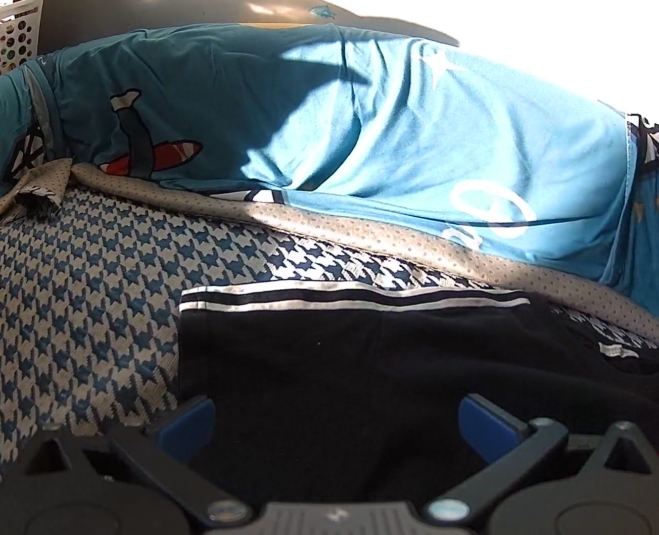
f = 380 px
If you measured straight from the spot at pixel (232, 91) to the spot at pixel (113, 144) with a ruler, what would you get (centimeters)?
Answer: roughly 17.5 cm
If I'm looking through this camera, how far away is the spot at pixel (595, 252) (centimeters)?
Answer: 28.2 cm or so.
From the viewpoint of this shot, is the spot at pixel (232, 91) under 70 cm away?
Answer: Yes.
